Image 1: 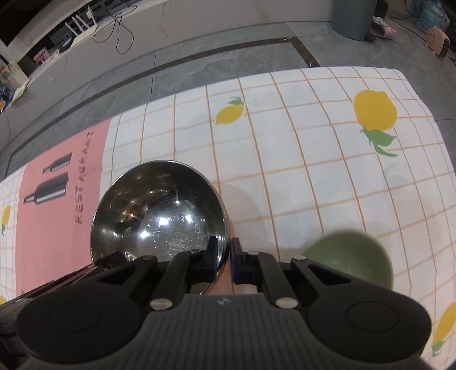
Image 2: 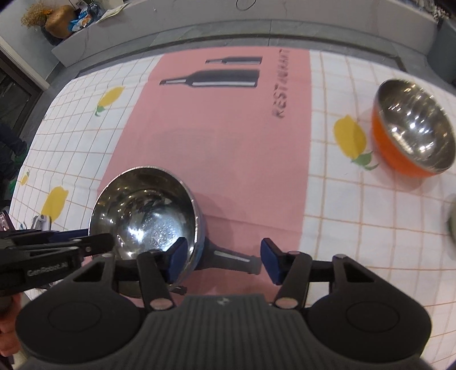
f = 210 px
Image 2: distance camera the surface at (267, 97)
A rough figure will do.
About 11 inches.
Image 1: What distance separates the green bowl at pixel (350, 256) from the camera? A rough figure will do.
About 6 inches.
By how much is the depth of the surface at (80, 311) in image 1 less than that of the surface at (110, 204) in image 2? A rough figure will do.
7 inches.
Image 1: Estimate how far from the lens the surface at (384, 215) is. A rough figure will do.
About 8 inches.
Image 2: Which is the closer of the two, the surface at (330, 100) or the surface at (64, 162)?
The surface at (330, 100).
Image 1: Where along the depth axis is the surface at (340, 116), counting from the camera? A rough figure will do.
About 9 inches.
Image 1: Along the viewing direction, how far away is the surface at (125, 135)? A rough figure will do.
About 12 inches.
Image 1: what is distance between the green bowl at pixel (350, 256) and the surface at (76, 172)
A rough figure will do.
About 16 inches.
